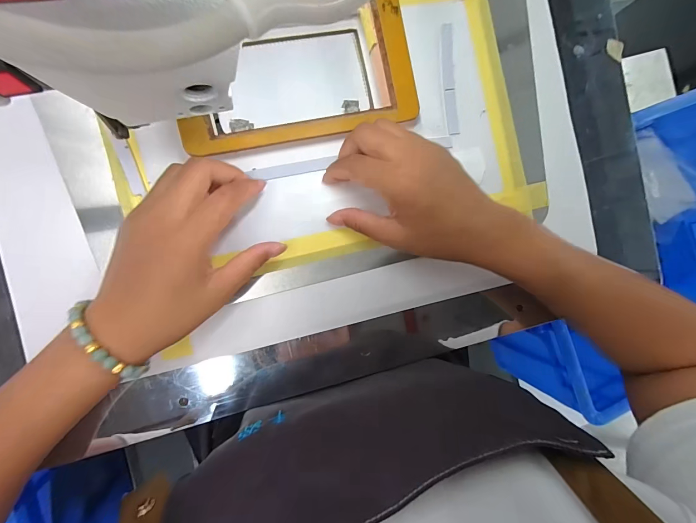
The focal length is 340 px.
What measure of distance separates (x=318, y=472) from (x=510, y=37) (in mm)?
413

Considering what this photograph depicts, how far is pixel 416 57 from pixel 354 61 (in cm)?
6.1

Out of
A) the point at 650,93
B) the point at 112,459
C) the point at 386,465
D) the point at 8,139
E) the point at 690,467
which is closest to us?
the point at 386,465

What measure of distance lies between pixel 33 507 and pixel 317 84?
20.61 inches

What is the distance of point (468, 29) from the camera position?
318mm

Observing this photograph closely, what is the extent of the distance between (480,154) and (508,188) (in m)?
0.04

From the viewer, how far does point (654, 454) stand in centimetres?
23.0

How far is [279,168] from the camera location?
293 millimetres

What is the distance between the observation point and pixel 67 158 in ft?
0.86

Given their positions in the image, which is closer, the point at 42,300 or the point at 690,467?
the point at 690,467

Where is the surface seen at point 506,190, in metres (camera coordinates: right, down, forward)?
(0.155, -0.069, 0.327)

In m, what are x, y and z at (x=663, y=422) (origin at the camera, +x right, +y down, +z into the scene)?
(0.221, 0.113, 0.235)

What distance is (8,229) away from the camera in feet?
0.88

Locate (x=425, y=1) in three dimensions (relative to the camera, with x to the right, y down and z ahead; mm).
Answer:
(73, -242, 314)

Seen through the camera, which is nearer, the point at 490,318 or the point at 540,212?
the point at 540,212

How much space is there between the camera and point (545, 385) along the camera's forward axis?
0.50 m

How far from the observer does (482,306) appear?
1.708 ft

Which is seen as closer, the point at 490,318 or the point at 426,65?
the point at 426,65

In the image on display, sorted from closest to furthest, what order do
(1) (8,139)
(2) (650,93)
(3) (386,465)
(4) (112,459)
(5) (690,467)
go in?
(3) (386,465) < (5) (690,467) < (1) (8,139) < (4) (112,459) < (2) (650,93)

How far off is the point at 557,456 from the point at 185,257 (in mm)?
248

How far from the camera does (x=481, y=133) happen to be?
1.057ft

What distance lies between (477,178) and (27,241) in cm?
40.1

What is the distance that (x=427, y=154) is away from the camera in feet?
0.81
